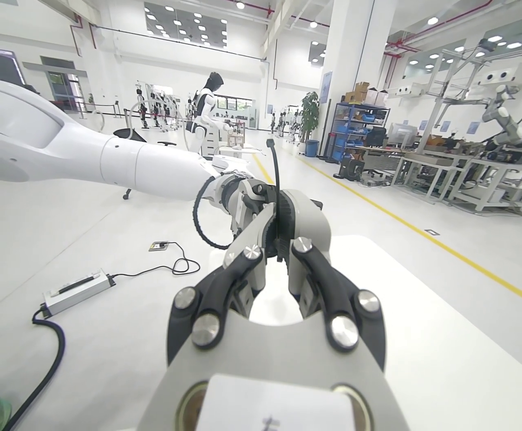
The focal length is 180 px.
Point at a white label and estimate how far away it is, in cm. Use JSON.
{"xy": [236, 403], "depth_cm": 4.3}
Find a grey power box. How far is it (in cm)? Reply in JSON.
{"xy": [98, 280], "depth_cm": 109.8}
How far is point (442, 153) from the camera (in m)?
3.27
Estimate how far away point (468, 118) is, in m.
3.58
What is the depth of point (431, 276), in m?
1.56
